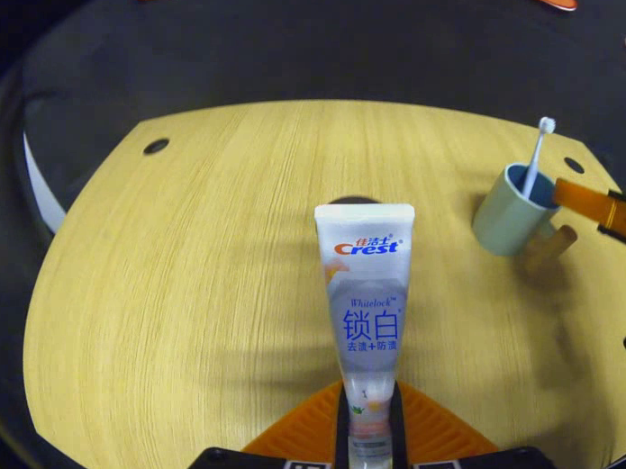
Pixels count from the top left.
How do point <315, 160> and point <188, 276> compare, which is closer to the camera? Point <188, 276>
